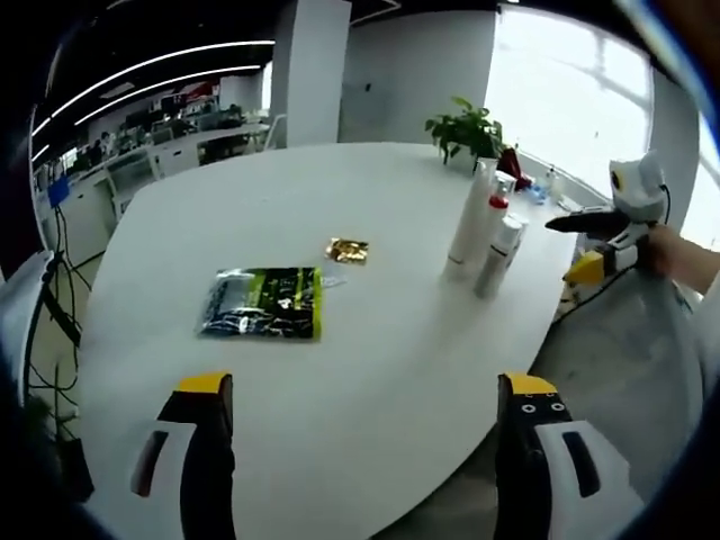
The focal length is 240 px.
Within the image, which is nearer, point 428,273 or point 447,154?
point 428,273

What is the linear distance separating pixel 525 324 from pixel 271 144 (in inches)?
77.83

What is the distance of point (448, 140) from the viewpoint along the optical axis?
888 mm

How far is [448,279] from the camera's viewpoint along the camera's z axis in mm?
354

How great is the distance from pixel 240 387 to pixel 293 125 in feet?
9.475

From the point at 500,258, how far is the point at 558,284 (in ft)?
0.832

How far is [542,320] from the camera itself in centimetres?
29.9

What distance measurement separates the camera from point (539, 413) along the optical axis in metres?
0.061

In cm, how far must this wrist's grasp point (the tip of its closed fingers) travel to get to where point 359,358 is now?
12.2

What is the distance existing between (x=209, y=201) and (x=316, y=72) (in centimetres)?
263.9

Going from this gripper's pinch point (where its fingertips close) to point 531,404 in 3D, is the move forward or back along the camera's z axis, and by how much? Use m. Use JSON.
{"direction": "back", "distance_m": 0.056}

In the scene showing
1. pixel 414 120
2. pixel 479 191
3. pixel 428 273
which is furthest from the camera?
pixel 414 120

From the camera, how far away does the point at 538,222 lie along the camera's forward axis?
643 mm

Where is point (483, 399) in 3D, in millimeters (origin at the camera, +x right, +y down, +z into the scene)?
(126, 139, 203)

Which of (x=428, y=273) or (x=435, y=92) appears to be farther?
(x=435, y=92)

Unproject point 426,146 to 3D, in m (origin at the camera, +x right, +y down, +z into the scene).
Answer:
(0.425, -0.842, 1.441)

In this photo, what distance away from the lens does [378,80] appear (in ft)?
8.318

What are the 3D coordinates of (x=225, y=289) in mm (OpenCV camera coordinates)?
(-189, 27, 284)

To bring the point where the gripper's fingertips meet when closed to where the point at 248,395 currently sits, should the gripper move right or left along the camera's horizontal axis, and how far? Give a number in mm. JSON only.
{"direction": "left", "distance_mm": 111}

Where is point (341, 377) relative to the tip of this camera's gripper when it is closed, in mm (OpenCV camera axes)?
(-21, 57, 95)

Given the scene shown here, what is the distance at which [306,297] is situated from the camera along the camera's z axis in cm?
29.3

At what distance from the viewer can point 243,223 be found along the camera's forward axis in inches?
16.73

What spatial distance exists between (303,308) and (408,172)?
27.37 inches

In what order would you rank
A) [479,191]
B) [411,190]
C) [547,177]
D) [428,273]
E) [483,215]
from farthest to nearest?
[547,177]
[411,190]
[428,273]
[483,215]
[479,191]

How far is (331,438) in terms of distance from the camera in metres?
0.169

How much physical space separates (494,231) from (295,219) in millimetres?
361

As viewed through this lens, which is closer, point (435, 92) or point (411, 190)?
point (411, 190)
